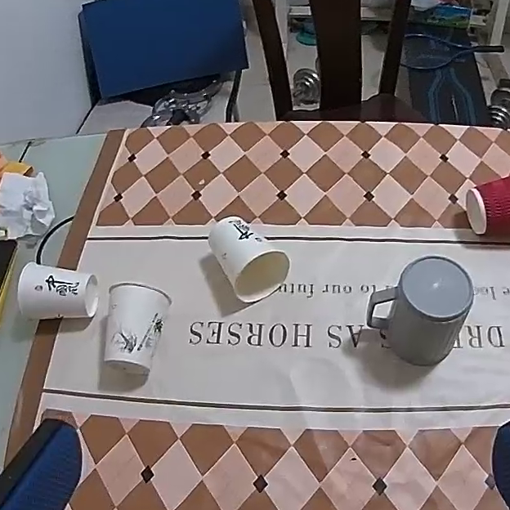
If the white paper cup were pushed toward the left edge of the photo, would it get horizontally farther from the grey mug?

Yes.

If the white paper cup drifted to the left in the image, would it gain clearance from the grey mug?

Yes.

